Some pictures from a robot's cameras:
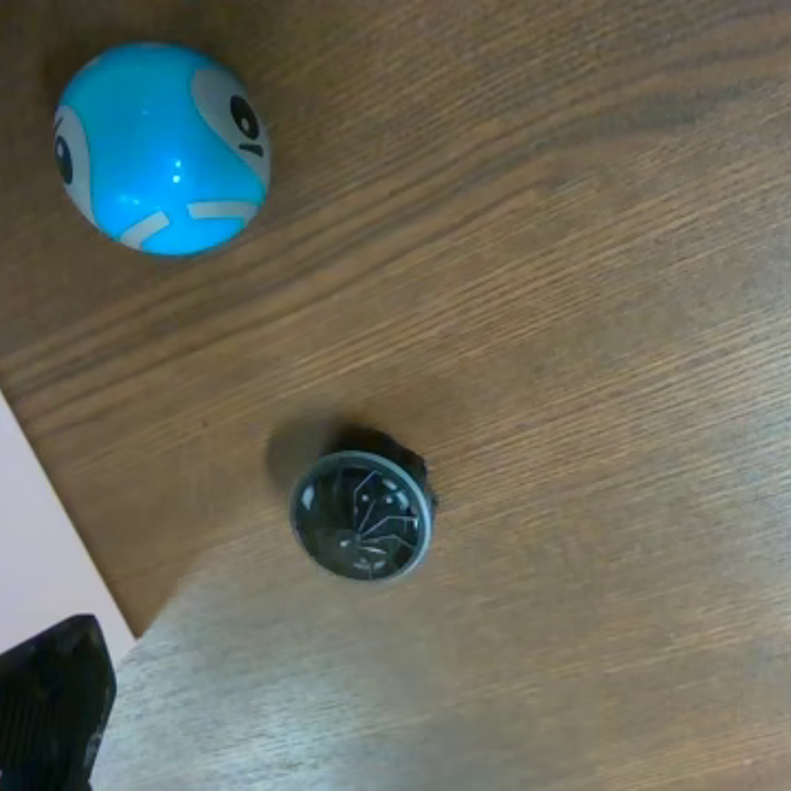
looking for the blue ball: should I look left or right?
Left
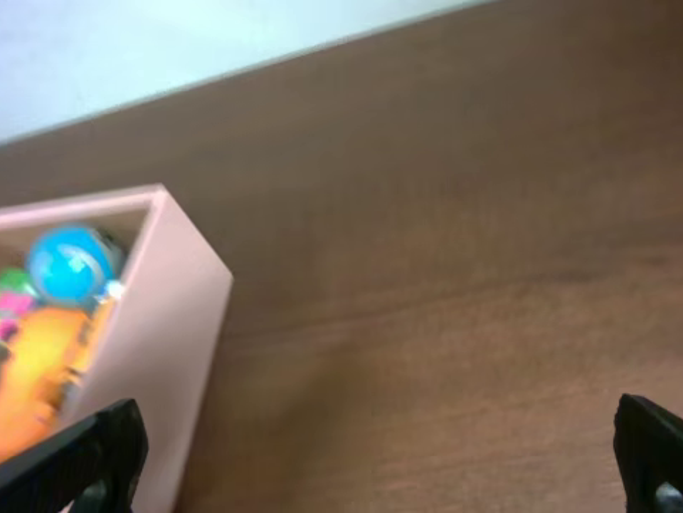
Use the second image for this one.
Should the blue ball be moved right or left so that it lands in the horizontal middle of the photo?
Right
